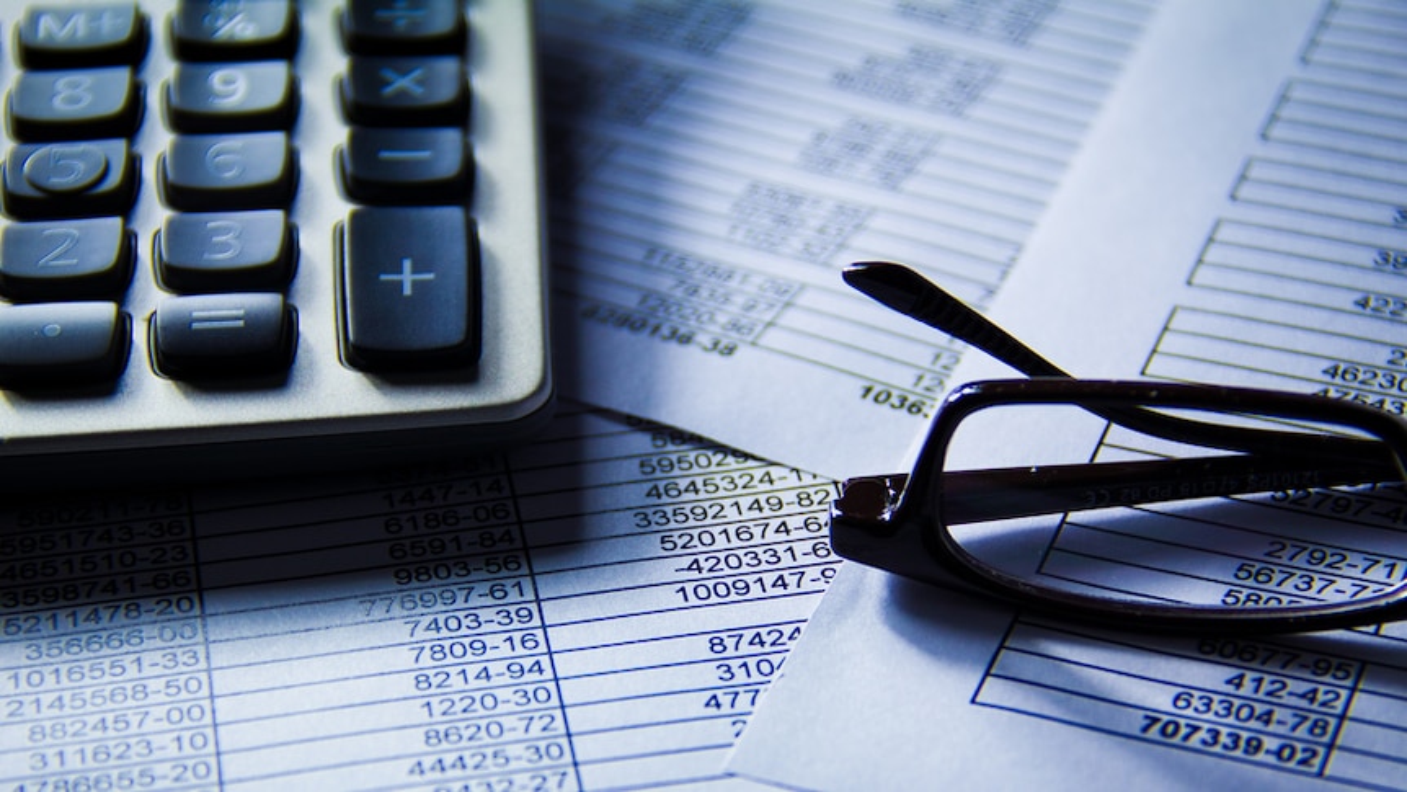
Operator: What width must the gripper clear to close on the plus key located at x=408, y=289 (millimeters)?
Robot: Somewhere near 15mm.
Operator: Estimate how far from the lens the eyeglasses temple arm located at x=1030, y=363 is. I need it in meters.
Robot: Estimated at 0.214m.
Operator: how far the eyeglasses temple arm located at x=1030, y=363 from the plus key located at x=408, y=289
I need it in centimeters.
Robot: About 6.9cm, straight-line.
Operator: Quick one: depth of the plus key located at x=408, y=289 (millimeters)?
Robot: About 221mm from the camera.
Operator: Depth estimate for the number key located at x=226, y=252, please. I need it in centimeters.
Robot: It's roughly 22.2cm from the lens.
